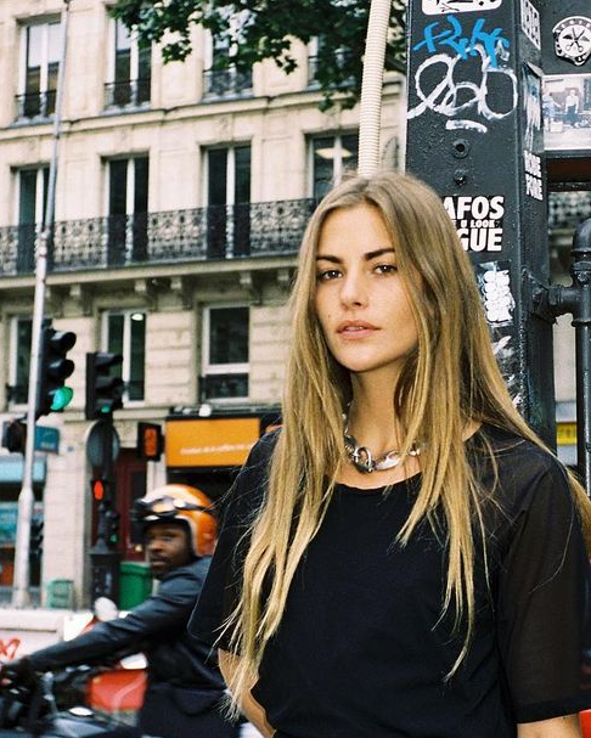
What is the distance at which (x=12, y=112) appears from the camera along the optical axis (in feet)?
97.3

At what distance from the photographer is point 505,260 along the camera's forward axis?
2685mm

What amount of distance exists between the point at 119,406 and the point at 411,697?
12346 millimetres

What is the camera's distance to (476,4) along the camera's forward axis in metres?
2.75

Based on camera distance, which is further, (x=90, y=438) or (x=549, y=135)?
(x=90, y=438)

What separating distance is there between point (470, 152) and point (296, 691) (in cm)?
139

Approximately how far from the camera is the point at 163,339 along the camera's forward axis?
26786 millimetres

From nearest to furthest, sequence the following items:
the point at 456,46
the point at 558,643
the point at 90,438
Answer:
the point at 558,643, the point at 456,46, the point at 90,438

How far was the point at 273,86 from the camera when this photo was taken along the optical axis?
26.4 meters

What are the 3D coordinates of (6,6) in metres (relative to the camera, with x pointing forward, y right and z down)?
(30.02, -6.75, -8.48)

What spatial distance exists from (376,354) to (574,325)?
88 centimetres

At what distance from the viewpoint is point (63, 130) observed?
2863 cm

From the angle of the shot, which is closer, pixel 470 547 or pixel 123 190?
pixel 470 547

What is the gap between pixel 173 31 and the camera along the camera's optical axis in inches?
685

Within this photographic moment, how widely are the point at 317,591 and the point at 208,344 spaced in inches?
983

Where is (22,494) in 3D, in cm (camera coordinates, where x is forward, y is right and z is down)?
(2329, -503, 231)

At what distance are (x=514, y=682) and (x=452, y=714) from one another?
96mm

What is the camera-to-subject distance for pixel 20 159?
95.7 feet

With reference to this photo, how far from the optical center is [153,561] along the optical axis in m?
4.82

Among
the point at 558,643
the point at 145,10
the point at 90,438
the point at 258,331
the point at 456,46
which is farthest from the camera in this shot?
the point at 258,331

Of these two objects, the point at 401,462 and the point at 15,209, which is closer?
the point at 401,462

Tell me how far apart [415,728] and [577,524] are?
363mm

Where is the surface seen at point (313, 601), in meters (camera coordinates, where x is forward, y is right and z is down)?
(1.80, 0.03, 0.34)
